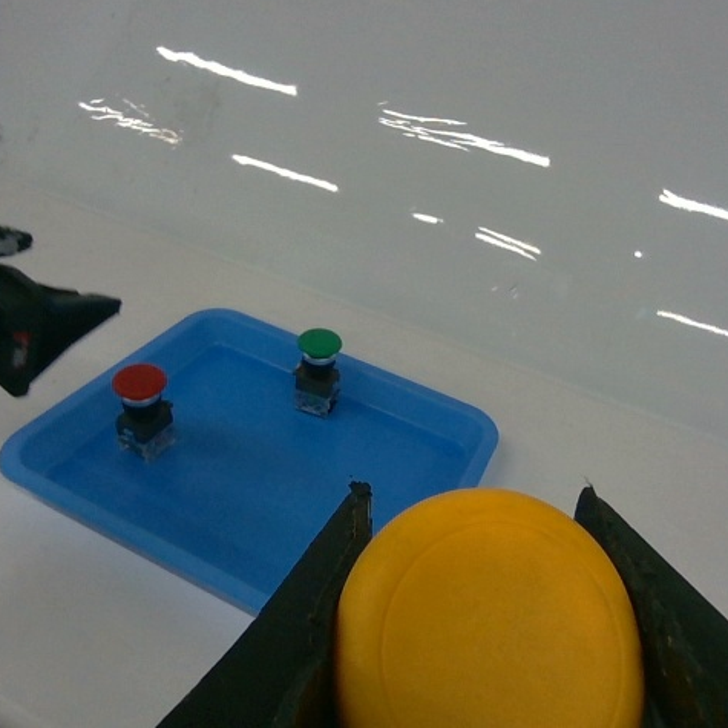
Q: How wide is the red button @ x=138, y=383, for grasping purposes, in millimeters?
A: Somewhere near 38 mm.
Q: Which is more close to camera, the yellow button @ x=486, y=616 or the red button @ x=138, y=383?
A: That would be the yellow button.
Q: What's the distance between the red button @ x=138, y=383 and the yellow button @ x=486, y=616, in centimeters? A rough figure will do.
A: It comes to 44 cm.
